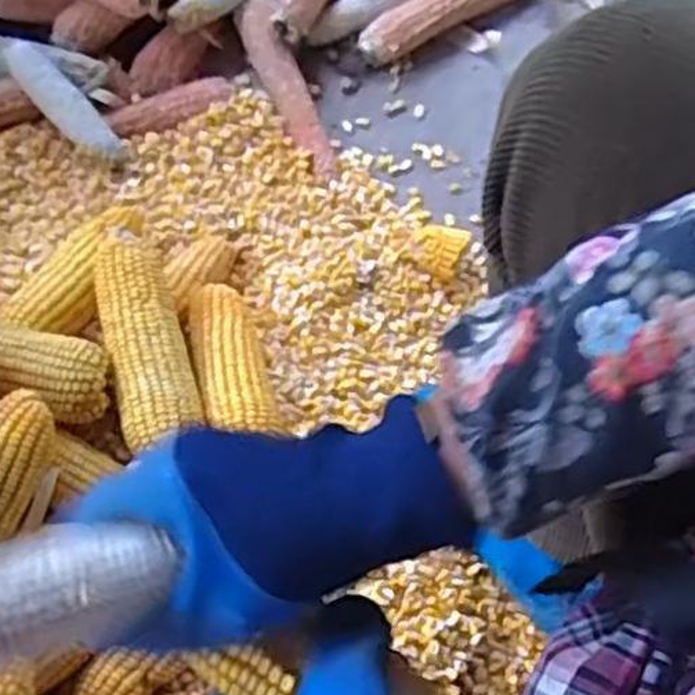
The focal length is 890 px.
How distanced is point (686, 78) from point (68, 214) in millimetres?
596

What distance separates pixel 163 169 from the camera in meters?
0.896

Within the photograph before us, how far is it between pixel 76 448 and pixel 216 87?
43.6cm

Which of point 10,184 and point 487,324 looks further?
point 10,184

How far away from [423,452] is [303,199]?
1.928 ft

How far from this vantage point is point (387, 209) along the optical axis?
90.7 centimetres

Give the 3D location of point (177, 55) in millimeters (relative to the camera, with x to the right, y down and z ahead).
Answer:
(-173, -290, 945)

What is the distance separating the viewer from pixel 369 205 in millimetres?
904

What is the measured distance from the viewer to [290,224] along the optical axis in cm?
87.4

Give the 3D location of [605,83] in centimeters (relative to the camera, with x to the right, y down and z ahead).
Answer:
(11.4, -11.5, 41.8)

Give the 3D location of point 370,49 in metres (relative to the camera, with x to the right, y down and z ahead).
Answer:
(0.023, -0.301, 0.966)

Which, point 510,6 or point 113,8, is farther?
point 510,6

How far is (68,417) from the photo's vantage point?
0.654 metres

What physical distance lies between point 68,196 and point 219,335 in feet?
0.841

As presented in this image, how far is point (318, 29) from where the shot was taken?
3.227 feet

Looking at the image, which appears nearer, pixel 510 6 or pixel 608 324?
pixel 608 324

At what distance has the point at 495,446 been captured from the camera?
0.330m

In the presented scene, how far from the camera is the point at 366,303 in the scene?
84.8 cm

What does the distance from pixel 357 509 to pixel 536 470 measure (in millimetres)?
68

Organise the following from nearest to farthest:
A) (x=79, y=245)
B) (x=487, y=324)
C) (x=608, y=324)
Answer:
(x=608, y=324)
(x=487, y=324)
(x=79, y=245)

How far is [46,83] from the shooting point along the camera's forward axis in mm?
864

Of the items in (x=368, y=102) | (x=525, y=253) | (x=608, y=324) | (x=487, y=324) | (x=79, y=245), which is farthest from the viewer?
(x=368, y=102)

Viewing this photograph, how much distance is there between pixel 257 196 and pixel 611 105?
1.681 ft
